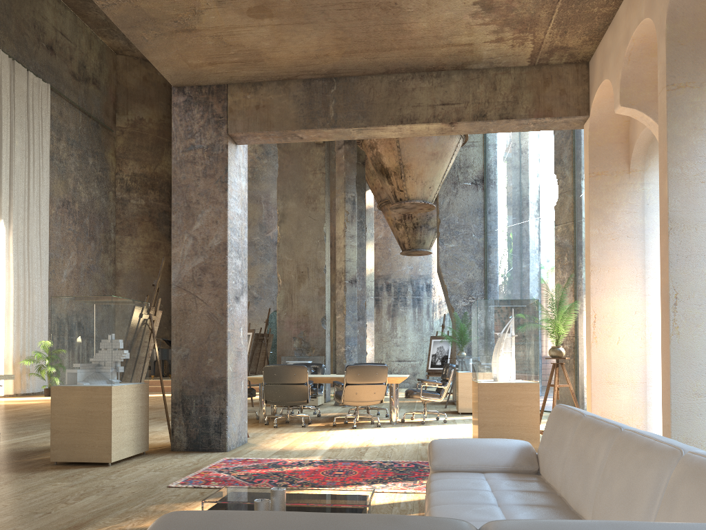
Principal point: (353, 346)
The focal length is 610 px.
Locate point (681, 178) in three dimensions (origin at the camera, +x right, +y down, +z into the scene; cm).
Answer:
(218, -112, 401)

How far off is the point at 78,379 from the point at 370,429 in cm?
2156

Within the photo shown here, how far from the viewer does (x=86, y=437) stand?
5.50 metres

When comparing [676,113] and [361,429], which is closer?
[676,113]

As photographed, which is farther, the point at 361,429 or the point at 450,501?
the point at 361,429

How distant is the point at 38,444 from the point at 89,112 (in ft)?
52.4

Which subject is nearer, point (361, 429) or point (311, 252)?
point (361, 429)

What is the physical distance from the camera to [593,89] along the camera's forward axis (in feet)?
18.9

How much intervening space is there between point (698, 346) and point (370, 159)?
788 cm

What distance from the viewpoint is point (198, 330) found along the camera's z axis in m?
6.35

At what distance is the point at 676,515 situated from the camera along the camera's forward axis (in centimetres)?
150

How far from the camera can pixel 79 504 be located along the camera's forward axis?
4051 millimetres

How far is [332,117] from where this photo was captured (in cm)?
622

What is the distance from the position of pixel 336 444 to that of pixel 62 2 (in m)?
18.0

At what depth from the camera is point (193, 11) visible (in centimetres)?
503

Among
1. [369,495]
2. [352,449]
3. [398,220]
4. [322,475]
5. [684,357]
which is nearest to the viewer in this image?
[369,495]

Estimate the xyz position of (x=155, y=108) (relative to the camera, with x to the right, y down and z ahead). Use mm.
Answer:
(-7102, -8585, 21785)

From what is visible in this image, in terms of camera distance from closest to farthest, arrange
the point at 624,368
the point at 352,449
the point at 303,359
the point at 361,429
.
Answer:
the point at 624,368 → the point at 352,449 → the point at 361,429 → the point at 303,359

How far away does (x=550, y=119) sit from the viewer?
5.99 meters

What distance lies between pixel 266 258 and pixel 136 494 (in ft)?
54.8

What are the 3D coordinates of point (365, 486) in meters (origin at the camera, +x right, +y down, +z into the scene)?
(0.10, 1.04, 4.54)

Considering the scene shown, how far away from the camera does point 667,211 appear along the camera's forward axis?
403cm

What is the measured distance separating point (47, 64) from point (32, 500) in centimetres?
1721
